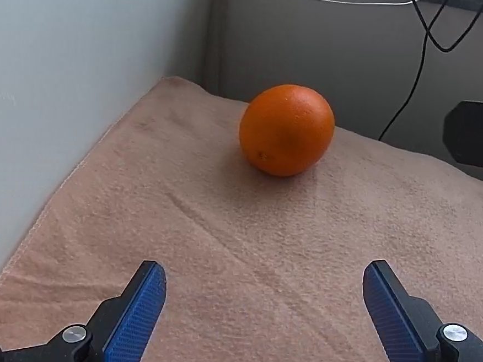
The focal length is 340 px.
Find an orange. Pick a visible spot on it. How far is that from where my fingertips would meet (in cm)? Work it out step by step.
Where the fingertips would meet: pixel (264, 265), depth ~ 13.1 cm
Orange: pixel (285, 132), depth ~ 21.9 cm
Ahead = object depth - fingertip depth = 21.9 - 13.1 = 8.8 cm
Right of the fingertips ~ 1.4 cm
Down from the fingertips ~ -6.4 cm
Straight-line distance = sqrt(ahead**2 + right**2 + down**2) = sqrt(8.8**2 + 1.4**2 + (-6.4)**2) = 11.0 cm
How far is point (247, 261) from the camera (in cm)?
18.8
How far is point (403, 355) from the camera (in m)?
0.074
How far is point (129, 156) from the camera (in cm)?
22.4
